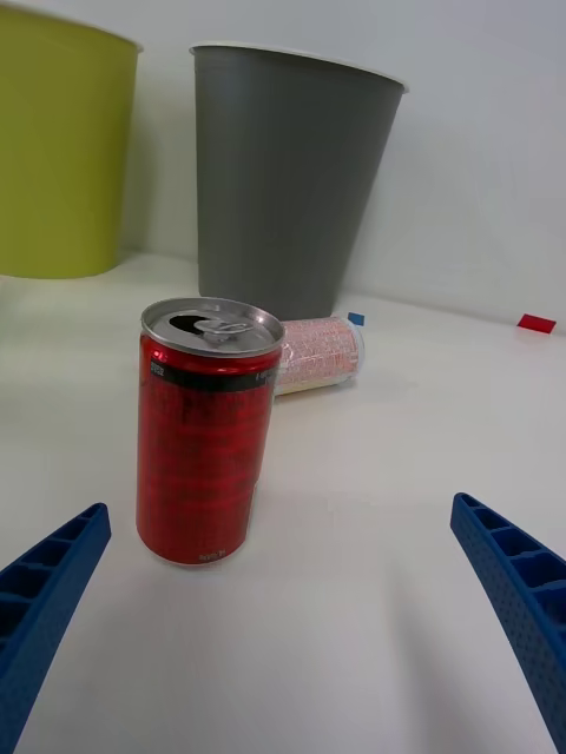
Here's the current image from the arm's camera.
[request] What is the real-world size of the red can at its longest?
A. 2.3 inches
B. 4.4 inches
[reply] B
[request] In this image, is the red can narrower than 3 inches?
A. Yes
B. No
[reply] A
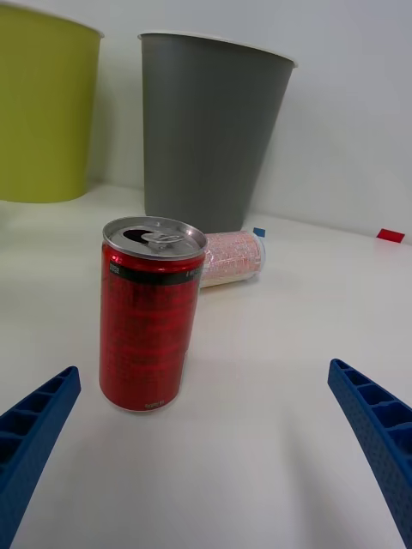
[request] What is the real-world size of the red aluminium drink can at (x=150, y=312) at its longest?
A. 4.4 inches
B. 3.2 inches
[reply] A
[request] In this image, is the red aluminium drink can at (x=150, y=312) narrower than 3 inches?
A. No
B. Yes
[reply] B
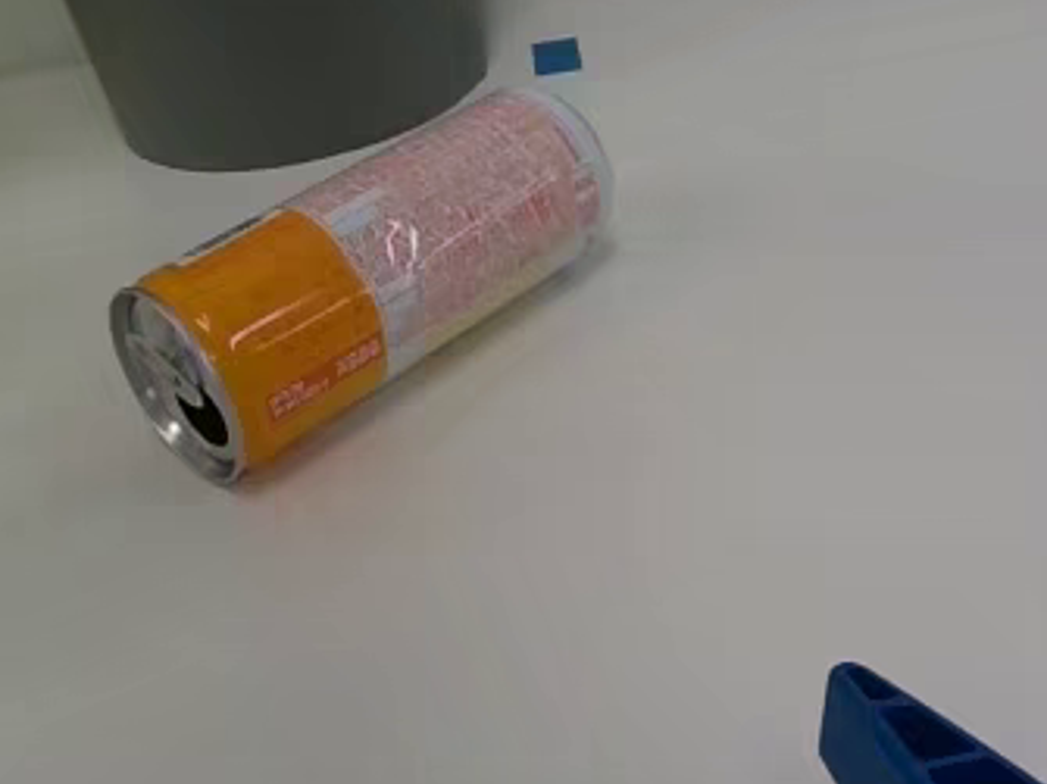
[request] What is the real-world size of the pink-white can at its longest?
A. 5.4 inches
B. 18.8 inches
C. 10.0 inches
[reply] A
[request] In this image, is the pink-white can narrower than 4.2 inches?
A. Yes
B. No
[reply] A
